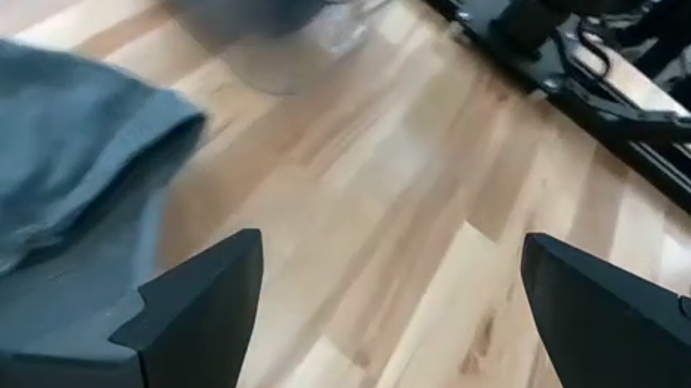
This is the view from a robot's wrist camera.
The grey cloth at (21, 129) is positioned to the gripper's left.
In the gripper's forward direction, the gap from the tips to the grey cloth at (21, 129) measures 16cm.
